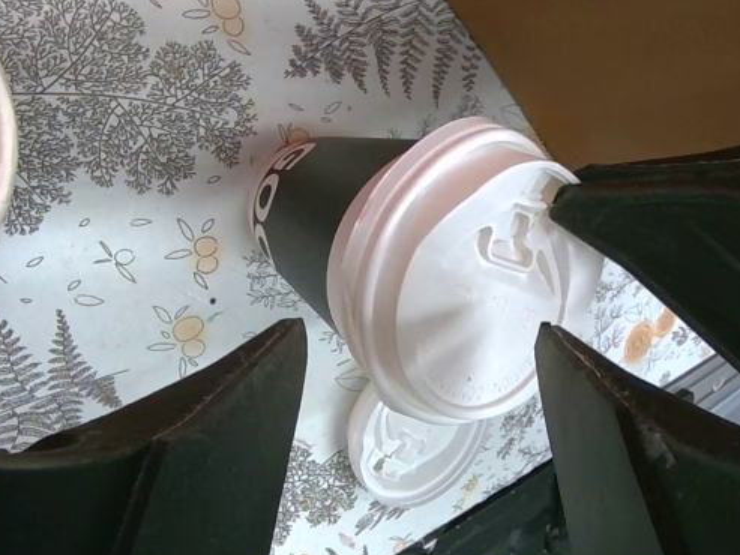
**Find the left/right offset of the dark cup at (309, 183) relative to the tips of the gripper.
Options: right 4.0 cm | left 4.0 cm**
left 4.0 cm

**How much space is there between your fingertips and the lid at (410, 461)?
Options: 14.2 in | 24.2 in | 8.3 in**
8.3 in

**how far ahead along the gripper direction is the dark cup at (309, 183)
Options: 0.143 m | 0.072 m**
0.072 m

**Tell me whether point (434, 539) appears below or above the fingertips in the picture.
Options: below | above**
below

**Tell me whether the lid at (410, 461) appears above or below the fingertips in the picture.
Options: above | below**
below

